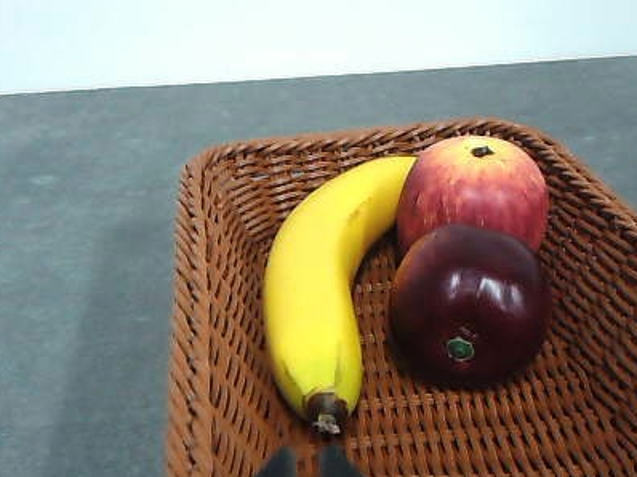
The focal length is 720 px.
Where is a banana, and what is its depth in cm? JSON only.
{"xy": [322, 240], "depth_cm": 32.3}
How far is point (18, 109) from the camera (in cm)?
65.4
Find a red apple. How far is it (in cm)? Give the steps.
Position in the image: (482, 181)
Endpoints: (401, 196), (547, 192)
Span in the image = √((547 − 401)² + (196 − 192)²) = 146 px
True span ≈ 6.5 cm
Depth = focal length × true span / span in the image = 720 × 6.5 / 146 = 32.1 cm
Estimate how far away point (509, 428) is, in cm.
27.7
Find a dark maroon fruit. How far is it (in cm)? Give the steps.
Position in the image: (472, 296)
Endpoints: (452, 384), (486, 230)
Span in the image = √((486 − 452)² + (384 − 230)²) = 158 px
True span ≈ 6.3 cm
Depth = focal length × true span / span in the image = 720 × 6.3 / 158 = 28.7 cm
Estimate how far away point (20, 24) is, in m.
0.656
